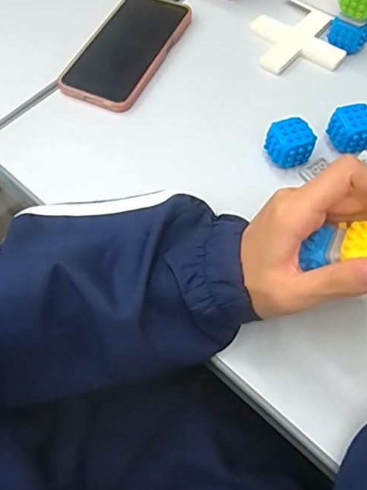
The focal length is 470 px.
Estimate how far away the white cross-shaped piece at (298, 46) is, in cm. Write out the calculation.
Opposite edges: (259, 60), (345, 52)
Physical size ≈ 9.3 cm
Size in the image = √((345 − 259)² + (60 − 52)²) = 86 px
Distance = focal length × physical size / size in the image = 470 × 9.3 / 86 = 50.8 cm
